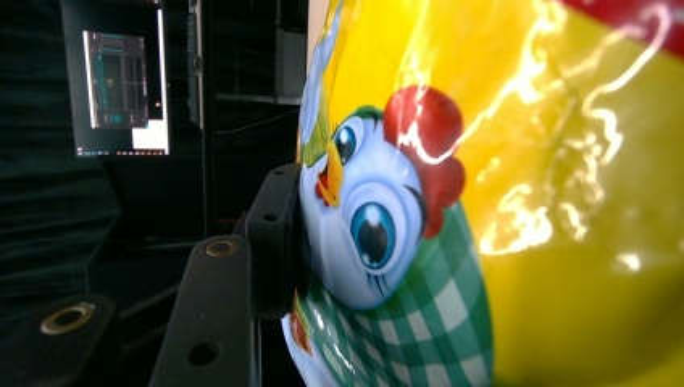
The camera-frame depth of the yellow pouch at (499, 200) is 2.0 in.
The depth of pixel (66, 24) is 57.5 in.
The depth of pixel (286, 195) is 3.9 in.
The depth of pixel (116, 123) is 62.2 in.
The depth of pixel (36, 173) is 76.2 in.
